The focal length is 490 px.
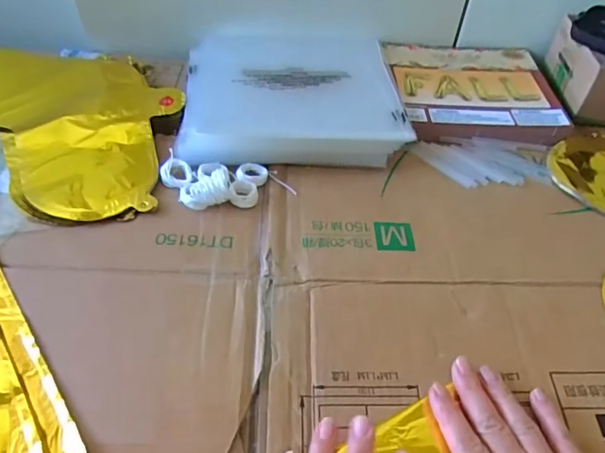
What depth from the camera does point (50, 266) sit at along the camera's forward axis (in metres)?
0.399

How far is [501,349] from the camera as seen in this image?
1.200ft

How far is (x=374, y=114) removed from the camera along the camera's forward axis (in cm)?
50.6

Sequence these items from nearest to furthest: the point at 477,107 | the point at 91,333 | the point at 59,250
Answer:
the point at 91,333 < the point at 59,250 < the point at 477,107

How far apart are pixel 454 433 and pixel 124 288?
0.261 meters

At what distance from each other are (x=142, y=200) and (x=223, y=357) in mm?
168

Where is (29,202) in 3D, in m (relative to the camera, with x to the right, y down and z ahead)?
(-0.233, -0.020, 0.429)

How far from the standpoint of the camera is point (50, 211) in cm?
42.8

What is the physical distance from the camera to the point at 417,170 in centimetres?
49.1

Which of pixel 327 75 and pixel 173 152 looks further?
pixel 327 75

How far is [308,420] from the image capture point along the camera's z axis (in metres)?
0.330

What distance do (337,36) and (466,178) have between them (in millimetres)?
276

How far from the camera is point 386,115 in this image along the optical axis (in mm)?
504

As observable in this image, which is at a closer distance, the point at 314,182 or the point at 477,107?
the point at 314,182

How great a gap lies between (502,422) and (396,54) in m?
0.460

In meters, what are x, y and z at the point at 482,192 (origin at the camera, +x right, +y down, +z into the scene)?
(0.174, -0.033, 0.473)

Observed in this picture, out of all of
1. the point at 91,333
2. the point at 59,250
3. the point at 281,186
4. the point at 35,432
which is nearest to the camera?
the point at 35,432

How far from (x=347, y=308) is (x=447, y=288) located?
8.6cm

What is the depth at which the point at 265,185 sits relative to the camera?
1.543 feet

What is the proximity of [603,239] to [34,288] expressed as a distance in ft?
1.577

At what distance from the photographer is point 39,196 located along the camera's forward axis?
433 millimetres

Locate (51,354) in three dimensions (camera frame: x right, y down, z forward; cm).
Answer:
(-17.5, 8.9, 35.0)

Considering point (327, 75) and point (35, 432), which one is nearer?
point (35, 432)
